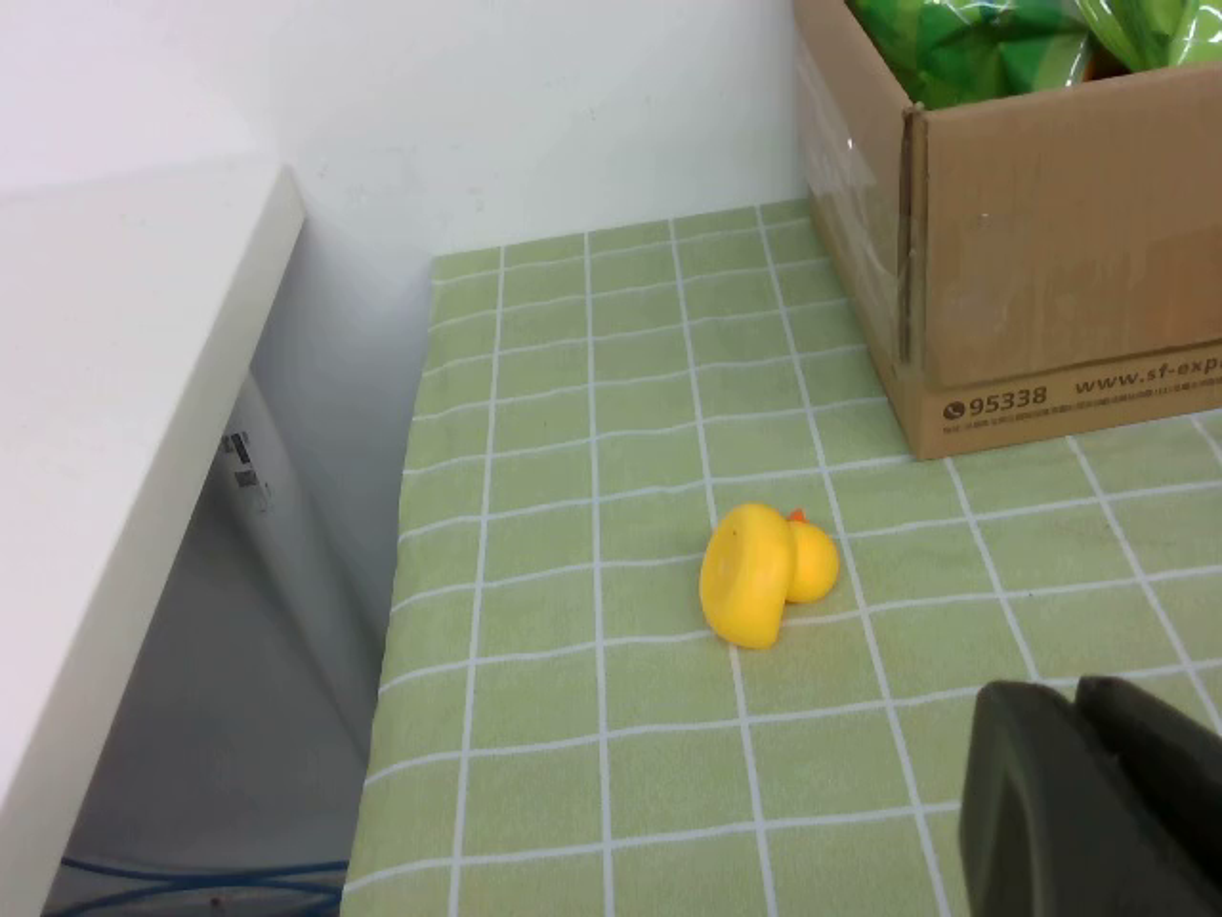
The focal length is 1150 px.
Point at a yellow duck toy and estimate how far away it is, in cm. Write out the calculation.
Position in the image: (766, 558)
Opposite edges: (709, 622), (809, 522)
Span in the image = √((809 - 709)² + (622 - 522)²) = 141 px
Actual span ≈ 5.1 cm
Distance = focal length × actual span / span in the image = 1150 × 5.1 / 141 = 41.6 cm
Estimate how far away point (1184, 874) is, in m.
0.077
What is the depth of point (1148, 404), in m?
0.451
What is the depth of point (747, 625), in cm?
40.0
